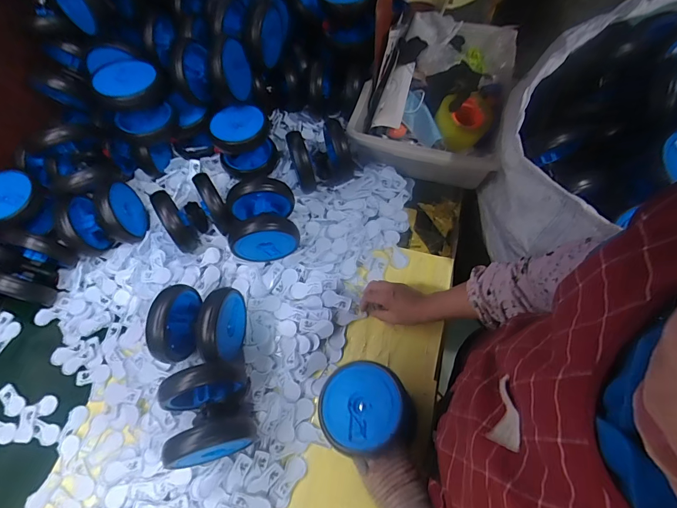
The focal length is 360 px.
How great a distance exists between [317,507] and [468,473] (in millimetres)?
350

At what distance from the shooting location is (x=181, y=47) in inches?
29.32

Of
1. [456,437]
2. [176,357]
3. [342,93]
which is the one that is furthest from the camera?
[342,93]

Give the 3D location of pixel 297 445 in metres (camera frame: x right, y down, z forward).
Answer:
(-0.070, 0.326, 0.613)

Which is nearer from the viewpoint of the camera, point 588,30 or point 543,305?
point 543,305

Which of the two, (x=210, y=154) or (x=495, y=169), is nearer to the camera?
(x=495, y=169)

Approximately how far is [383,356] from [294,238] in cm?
27.8

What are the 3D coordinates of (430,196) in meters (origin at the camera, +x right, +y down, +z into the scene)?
(0.214, -0.134, 0.841)

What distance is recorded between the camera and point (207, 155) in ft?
2.947

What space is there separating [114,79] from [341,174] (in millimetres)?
487

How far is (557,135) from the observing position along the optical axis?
23.47 inches

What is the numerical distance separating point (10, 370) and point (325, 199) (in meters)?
0.716

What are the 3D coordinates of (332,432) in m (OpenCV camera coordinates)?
(-0.008, 0.253, 0.512)

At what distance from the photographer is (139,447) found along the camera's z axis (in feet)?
2.044

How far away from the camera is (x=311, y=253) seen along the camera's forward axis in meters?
0.744

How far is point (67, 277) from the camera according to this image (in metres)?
0.787

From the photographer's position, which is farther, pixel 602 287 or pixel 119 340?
pixel 119 340

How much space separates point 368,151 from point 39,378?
0.801 m

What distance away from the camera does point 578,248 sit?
1.295ft

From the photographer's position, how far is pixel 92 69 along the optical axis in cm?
79.8

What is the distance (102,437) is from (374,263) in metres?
0.594

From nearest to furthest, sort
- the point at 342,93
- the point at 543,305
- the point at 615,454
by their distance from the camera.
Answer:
the point at 615,454 → the point at 543,305 → the point at 342,93

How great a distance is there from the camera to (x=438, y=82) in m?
0.774
